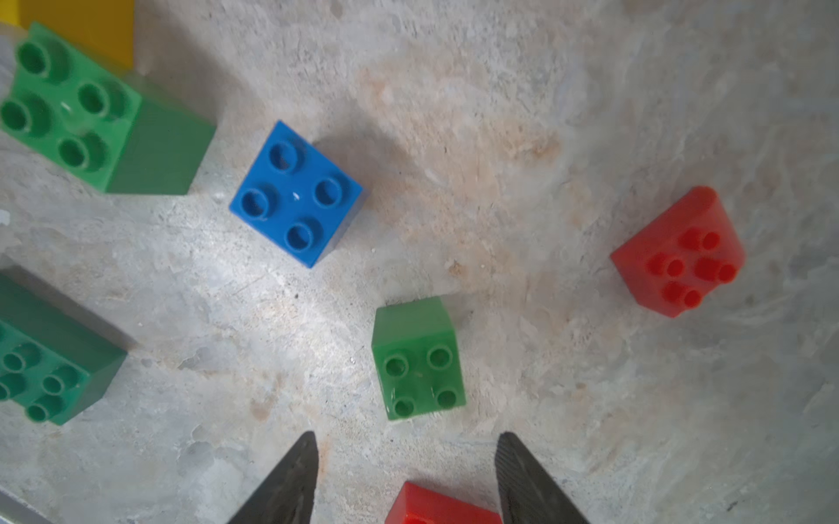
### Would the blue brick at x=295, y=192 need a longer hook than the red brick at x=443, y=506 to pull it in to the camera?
no

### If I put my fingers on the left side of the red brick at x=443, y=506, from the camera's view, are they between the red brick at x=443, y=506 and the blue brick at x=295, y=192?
yes

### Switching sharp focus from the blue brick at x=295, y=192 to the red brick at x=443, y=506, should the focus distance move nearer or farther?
farther

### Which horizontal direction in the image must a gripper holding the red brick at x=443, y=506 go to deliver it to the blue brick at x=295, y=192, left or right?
left

